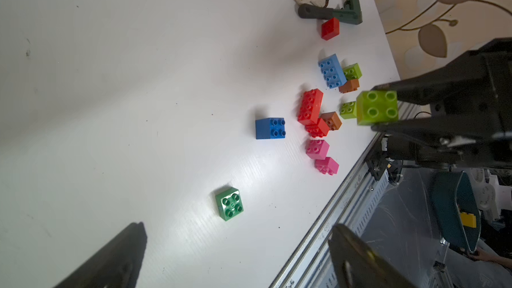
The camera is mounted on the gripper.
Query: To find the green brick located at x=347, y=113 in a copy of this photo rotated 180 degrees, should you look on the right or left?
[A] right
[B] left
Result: [B]
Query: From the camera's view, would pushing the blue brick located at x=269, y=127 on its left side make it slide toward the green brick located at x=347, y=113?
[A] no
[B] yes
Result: [B]
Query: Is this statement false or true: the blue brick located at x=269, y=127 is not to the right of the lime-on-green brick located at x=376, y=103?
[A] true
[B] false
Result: [A]
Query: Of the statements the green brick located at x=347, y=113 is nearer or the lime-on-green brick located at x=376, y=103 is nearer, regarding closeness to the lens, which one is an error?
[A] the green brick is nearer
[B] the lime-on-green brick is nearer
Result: [A]
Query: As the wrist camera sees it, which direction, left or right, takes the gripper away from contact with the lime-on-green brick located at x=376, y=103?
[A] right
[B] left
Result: [B]
